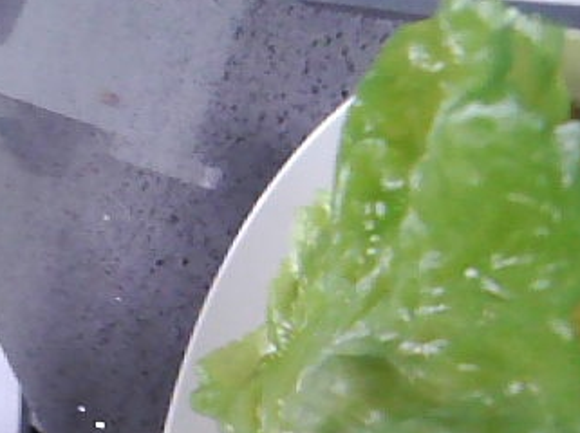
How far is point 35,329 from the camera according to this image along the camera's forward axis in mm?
433

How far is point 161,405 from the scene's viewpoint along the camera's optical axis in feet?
0.991

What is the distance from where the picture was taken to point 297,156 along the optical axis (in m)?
0.227

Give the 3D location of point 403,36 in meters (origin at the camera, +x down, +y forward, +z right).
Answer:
(-0.024, 0.119, 0.015)

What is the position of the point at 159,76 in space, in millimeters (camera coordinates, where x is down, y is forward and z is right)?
(-60, 389, -56)

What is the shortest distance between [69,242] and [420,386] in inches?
13.87

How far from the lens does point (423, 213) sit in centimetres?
10.3

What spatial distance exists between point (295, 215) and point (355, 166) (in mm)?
115

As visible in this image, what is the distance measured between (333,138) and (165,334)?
0.127m

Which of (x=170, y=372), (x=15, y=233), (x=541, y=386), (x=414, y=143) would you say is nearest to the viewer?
(x=541, y=386)

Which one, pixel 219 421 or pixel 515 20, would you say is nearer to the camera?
pixel 515 20

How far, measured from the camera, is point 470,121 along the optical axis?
10.1 cm

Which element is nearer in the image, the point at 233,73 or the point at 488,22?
the point at 488,22

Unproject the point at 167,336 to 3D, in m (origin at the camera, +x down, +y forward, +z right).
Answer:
(0.043, 0.314, -0.044)

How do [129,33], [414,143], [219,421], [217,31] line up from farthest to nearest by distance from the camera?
1. [129,33]
2. [217,31]
3. [219,421]
4. [414,143]

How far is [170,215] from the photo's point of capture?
1.116 ft

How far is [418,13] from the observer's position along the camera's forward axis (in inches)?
9.17

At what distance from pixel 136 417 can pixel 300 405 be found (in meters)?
0.217

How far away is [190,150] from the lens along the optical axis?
0.341 meters

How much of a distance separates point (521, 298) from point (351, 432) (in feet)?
0.082

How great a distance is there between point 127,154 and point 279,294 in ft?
0.843

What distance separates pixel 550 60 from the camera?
106mm

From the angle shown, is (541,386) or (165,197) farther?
(165,197)
